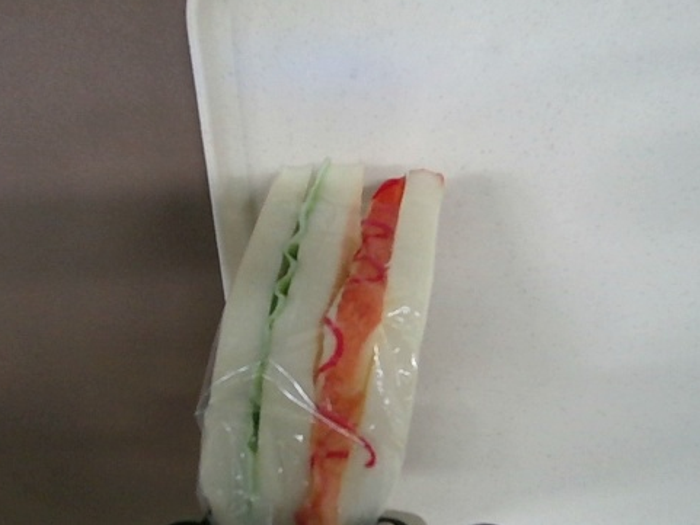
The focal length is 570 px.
Q1. Camera-to-sandwich at <322, 381> range? Answer in inches. Format: JSON
A1. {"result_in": 4.8}

Q2. How far is the sandwich at <322, 381> away from the tray at <598, 237>? Answer in inches. Format: JSON
A2. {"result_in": 4.8}

Q3. Of pixel <371, 48> and pixel <185, 319>, is the latter farther from the camera? Format: JSON
A3. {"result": true}

Q4. Length of the straight line joining pixel <185, 319> and pixel <590, 213>? Answer in inches. Format: JSON
A4. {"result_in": 6.0}

